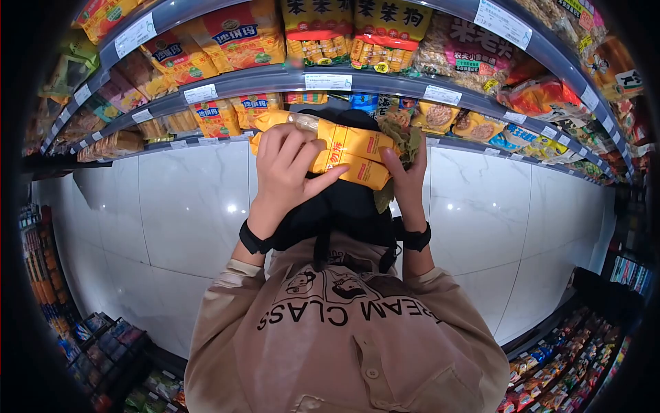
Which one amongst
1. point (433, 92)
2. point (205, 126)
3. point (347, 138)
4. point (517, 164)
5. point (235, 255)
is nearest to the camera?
point (347, 138)

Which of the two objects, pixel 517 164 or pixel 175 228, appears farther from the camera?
pixel 517 164

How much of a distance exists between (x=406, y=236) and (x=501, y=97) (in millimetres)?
423

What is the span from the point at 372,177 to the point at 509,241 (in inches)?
49.06

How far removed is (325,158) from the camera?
0.868ft

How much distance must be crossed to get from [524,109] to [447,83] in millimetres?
199

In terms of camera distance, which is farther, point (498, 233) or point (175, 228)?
point (498, 233)

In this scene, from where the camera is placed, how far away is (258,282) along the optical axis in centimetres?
31.8

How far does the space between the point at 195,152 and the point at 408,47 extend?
0.97 meters

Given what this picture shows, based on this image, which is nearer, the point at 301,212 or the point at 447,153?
the point at 301,212

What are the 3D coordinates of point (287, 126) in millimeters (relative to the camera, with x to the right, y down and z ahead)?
(-61, -82, 221)

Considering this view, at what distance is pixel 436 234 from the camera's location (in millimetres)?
938

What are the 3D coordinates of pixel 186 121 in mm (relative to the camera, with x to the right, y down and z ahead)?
(-545, -275, 554)

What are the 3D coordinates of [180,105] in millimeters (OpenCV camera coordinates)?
(-412, -243, 382)

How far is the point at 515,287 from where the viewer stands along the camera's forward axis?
106.1 centimetres

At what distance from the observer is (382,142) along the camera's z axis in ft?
0.84

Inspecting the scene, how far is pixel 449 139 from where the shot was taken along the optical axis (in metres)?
0.71

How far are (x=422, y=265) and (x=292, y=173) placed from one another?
0.27 meters

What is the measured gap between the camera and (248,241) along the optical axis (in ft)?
0.95

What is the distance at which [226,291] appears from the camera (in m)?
0.27

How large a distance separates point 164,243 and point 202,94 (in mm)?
910

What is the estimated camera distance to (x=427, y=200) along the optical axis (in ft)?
2.98

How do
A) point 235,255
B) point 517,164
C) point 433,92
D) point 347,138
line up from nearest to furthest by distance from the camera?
point 347,138, point 235,255, point 433,92, point 517,164
